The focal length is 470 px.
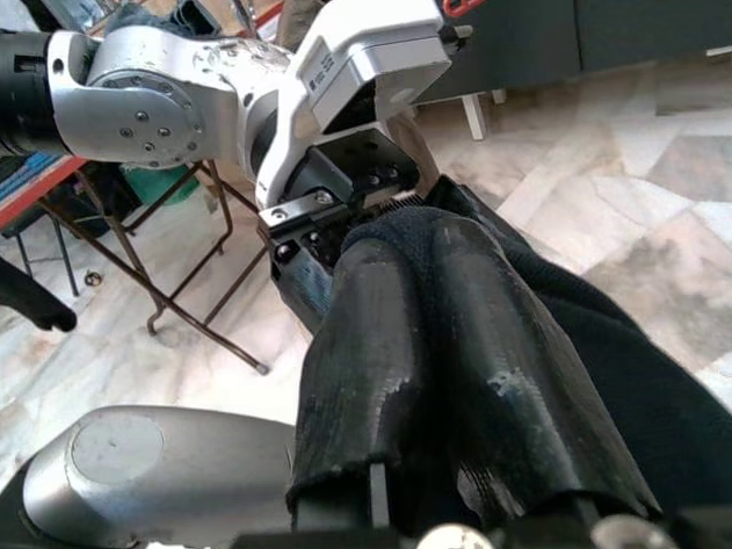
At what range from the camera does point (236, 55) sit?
22.3cm

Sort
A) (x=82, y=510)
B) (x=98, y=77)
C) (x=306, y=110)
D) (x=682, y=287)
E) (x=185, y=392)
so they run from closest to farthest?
(x=306, y=110) < (x=98, y=77) < (x=82, y=510) < (x=682, y=287) < (x=185, y=392)

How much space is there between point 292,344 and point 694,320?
3.014ft

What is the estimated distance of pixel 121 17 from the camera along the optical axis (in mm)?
1075

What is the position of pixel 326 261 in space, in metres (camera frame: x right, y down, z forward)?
(-0.013, -0.004, 0.157)

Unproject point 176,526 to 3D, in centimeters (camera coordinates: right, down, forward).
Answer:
(-11.4, 15.2, 28.6)

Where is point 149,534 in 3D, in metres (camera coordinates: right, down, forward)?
(-0.127, 0.152, 0.278)

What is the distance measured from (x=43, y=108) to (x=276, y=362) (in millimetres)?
1108

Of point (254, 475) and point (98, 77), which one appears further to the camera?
point (254, 475)

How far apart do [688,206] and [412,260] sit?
1163 millimetres

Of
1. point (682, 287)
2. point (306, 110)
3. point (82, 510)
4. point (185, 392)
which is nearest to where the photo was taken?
point (306, 110)

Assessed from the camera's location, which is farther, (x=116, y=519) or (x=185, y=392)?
(x=185, y=392)

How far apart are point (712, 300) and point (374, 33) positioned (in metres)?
0.977

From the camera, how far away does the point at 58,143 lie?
0.737ft

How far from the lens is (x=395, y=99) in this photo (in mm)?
168

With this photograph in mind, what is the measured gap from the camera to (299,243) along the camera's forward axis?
157mm

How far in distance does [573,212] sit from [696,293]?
0.327 m

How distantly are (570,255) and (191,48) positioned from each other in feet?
3.224

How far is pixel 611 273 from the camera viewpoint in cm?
97.1

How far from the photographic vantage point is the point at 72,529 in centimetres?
26.0

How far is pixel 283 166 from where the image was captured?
0.578 ft

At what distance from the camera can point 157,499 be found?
0.274 metres

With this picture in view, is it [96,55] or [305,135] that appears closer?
[305,135]
